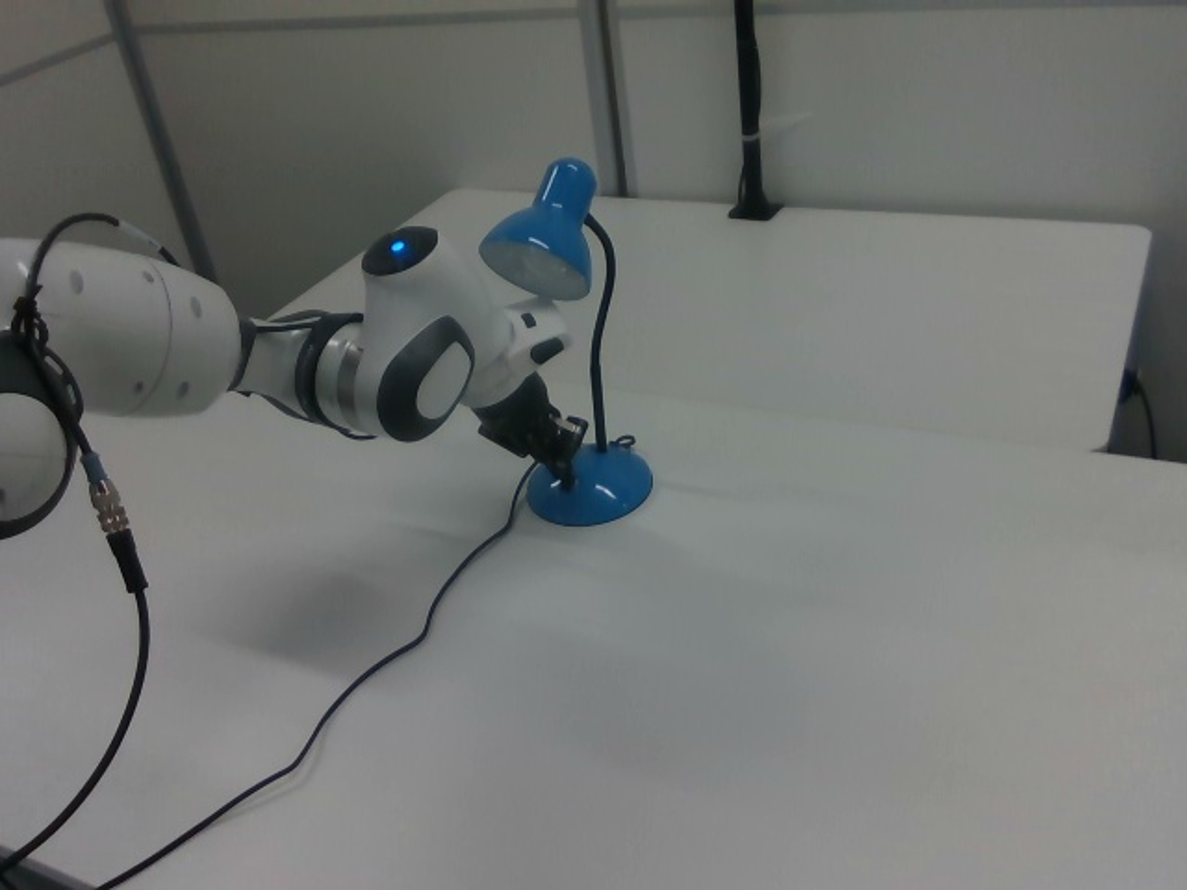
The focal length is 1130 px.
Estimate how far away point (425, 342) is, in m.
0.940
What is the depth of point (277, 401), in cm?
99.3
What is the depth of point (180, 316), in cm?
73.8
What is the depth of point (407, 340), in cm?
93.7
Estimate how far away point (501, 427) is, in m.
1.095
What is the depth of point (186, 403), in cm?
76.6
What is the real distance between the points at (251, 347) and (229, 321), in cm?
16.3
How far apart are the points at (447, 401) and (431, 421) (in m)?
0.023
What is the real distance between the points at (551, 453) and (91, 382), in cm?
53.5
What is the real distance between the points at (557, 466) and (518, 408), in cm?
13.0
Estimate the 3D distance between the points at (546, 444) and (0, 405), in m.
0.618
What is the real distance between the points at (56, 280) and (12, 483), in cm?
14.6
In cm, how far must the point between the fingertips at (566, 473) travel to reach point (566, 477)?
1.3
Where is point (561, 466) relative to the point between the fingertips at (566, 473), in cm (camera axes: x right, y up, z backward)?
-0.5, 0.9, 2.8
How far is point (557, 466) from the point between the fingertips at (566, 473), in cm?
3.3
